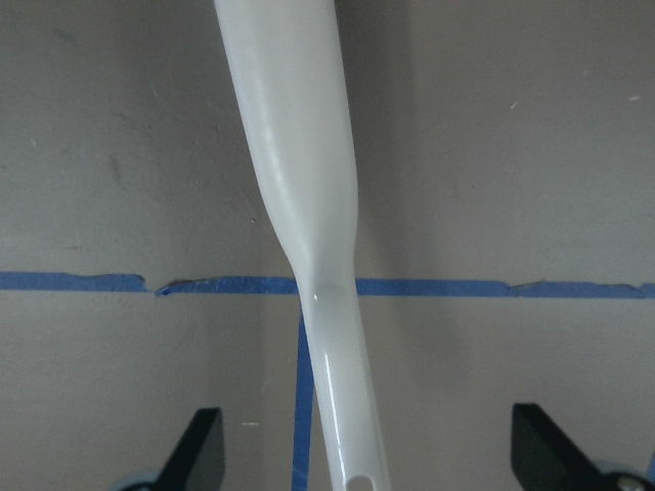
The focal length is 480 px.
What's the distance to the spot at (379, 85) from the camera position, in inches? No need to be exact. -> Estimated at 9 inches.
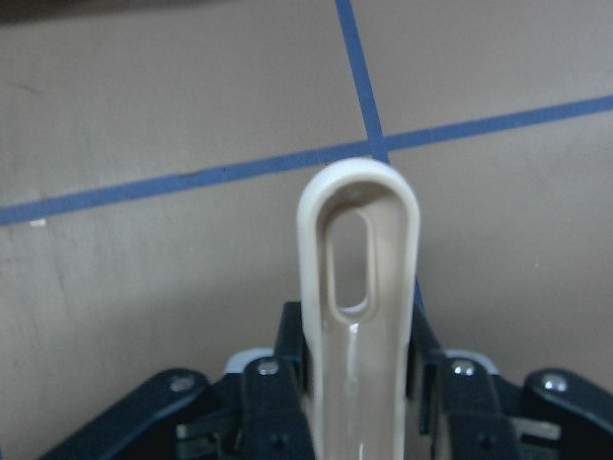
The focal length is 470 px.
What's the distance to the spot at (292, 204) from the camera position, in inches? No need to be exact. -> Estimated at 10 inches.
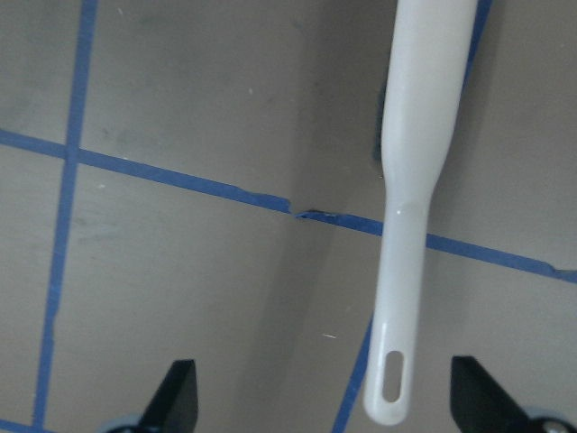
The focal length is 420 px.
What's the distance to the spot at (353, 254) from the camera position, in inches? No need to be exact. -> Estimated at 12 inches.
